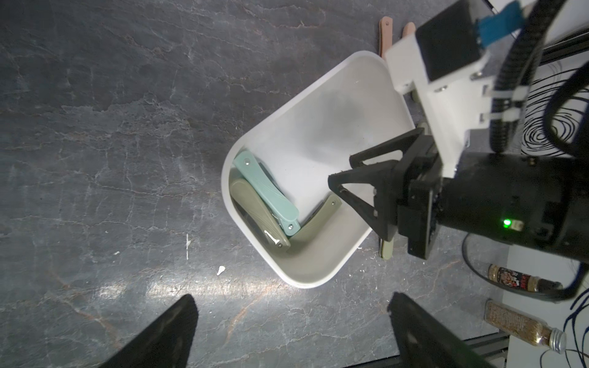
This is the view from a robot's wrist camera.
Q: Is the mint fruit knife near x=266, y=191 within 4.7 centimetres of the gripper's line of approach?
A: yes
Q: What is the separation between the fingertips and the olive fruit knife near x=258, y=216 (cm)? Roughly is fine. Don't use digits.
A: fourteen centimetres
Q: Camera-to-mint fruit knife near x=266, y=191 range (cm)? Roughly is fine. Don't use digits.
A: twenty-three centimetres
